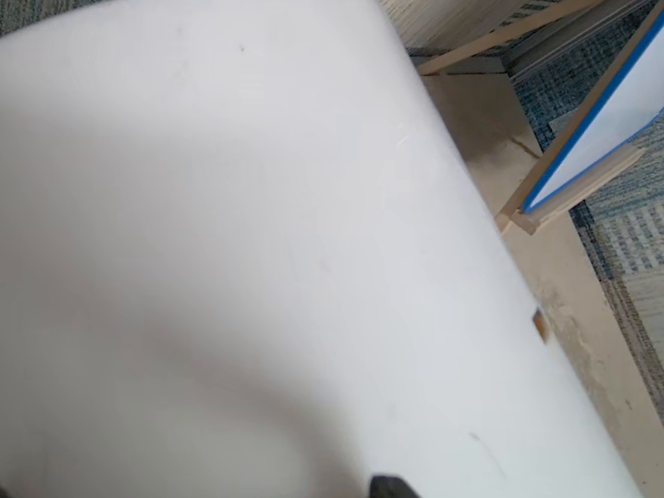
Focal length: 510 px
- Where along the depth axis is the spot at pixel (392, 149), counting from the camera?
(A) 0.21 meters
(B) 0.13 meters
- B
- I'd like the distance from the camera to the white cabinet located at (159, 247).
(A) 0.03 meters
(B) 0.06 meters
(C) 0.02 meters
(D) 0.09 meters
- D
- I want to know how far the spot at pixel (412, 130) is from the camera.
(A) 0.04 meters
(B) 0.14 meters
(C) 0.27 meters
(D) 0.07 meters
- B
